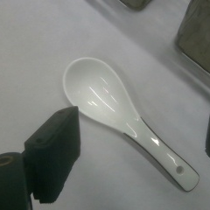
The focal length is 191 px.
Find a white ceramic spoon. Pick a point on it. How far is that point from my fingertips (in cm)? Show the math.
Where the fingertips would meet: pixel (140, 116), depth: about 11.2 cm
White ceramic spoon: pixel (115, 108), depth: about 14.9 cm
Ahead = object depth - fingertip depth = 14.9 - 11.2 = 3.7 cm
Right of the fingertips: about -1.6 cm
Down from the fingertips: about -0.4 cm
Distance = sqrt(ahead^2 + right^2 + down^2) = sqrt(3.7^2 + (-1.6)^2 + (-0.4)^2) = 4.1 cm
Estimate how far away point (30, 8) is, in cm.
18.3
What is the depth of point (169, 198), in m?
0.15
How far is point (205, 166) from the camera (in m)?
0.15
